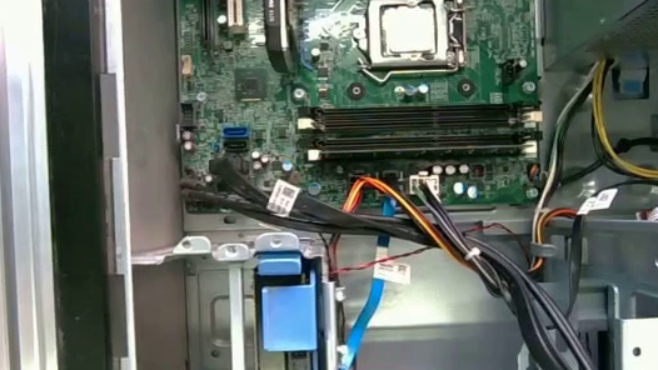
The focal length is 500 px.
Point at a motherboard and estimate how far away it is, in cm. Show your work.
Pixel: (349, 50)
Opposite edges: (180, 64), (537, 64)
Span in pixels = 537 - 180 = 357 px
Actual span: about 24.1 cm
Depth = focal length * actual span / span in pixels = 500 * 24.1 / 357 = 33.8 cm
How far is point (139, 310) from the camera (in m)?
0.262
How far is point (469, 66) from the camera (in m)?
0.336
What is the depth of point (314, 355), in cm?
20.6
